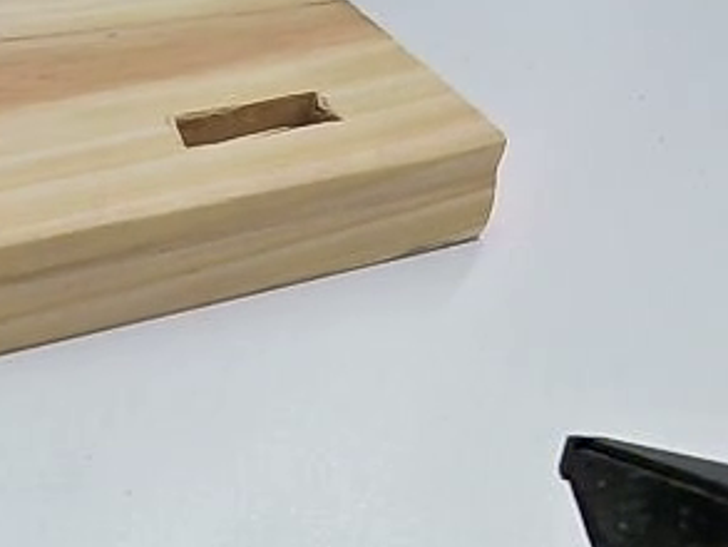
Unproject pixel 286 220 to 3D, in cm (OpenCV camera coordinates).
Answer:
(-1.7, -1.1, 16.6)

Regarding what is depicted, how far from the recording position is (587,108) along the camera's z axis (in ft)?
0.815

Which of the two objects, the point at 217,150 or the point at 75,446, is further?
the point at 217,150

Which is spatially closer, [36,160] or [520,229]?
[36,160]

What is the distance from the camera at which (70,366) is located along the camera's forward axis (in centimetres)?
14.4

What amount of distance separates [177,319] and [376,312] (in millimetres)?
44

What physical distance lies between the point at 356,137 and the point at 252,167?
2.6cm

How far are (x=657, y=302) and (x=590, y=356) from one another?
2.6 cm

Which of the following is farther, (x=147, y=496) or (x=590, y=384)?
(x=590, y=384)

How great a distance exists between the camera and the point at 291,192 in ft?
0.539

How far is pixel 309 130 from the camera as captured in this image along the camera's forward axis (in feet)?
0.586

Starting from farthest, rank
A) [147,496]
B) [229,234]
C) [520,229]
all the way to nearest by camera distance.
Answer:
[520,229] > [229,234] > [147,496]

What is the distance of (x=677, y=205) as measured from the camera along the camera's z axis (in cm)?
21.8

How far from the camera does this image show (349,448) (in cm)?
14.2

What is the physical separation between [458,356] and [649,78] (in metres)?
0.143

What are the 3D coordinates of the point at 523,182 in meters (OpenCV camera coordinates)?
(0.040, -0.022, 0.216)

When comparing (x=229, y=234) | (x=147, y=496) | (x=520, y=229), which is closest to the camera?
(x=147, y=496)

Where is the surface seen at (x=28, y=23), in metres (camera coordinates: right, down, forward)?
(-0.088, -0.066, 0.198)

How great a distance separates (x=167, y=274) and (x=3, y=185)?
1.49 inches

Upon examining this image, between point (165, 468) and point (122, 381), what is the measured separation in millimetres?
23

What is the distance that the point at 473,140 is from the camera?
184mm

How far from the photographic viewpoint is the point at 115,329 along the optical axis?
0.154 metres

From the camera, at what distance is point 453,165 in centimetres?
18.2
